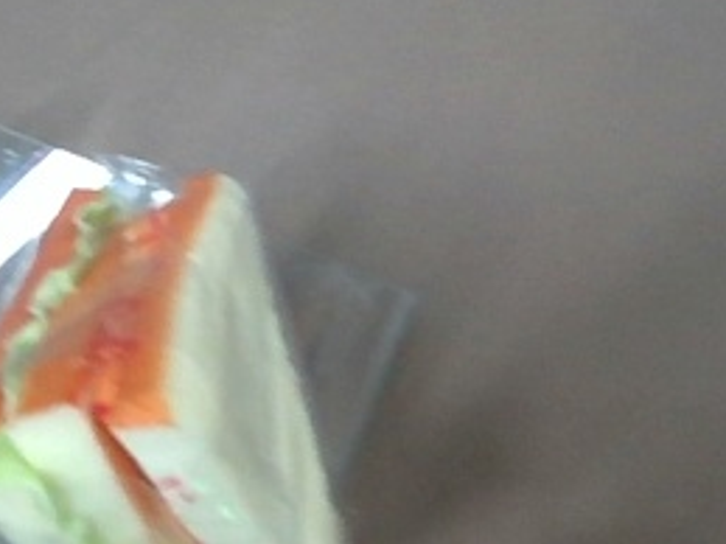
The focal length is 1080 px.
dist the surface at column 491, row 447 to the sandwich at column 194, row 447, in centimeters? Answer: 28.0 centimeters
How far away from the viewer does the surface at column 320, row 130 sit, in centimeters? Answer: 43.9 centimeters
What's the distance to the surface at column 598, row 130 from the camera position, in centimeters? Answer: 44.8 centimeters
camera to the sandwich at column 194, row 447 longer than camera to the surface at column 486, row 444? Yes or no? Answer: No
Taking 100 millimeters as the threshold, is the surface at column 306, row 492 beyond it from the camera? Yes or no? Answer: Yes
